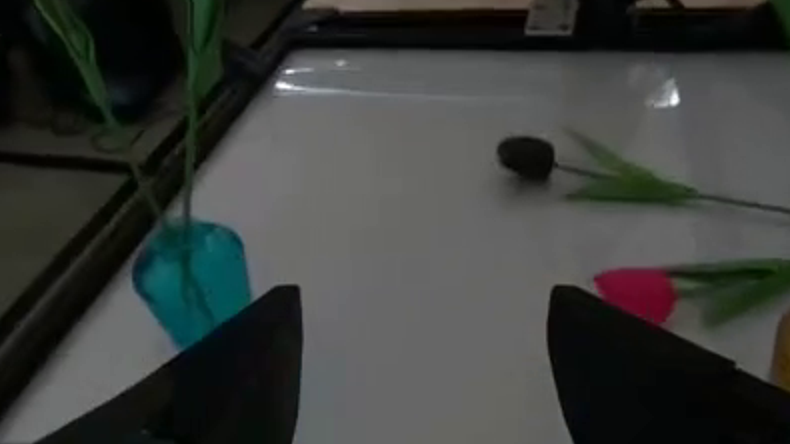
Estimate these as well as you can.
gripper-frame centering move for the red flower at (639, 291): Right 156 mm / down 130 mm.
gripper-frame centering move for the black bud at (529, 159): Right 116 mm / down 85 mm.
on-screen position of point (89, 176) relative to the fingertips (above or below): Above.
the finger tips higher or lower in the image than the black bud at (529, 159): Lower.
